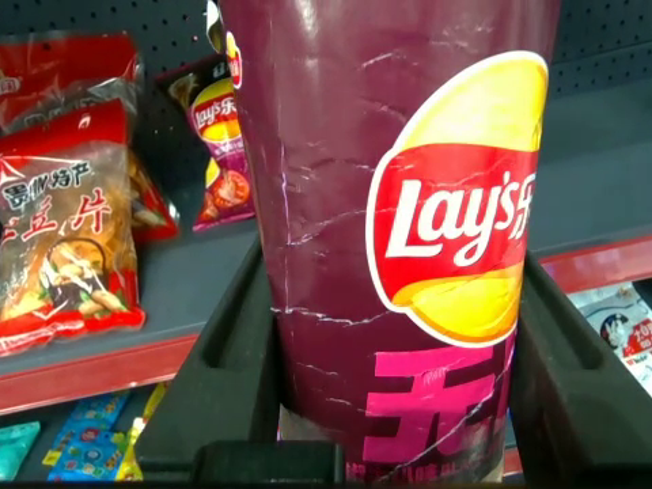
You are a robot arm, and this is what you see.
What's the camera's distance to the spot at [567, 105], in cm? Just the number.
57.5
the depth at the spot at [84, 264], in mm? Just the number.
442
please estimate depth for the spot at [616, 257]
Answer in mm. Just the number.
358
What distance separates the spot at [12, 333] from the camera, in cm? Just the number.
45.2
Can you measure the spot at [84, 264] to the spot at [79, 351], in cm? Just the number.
8.3
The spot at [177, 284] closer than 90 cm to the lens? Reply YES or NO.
YES.
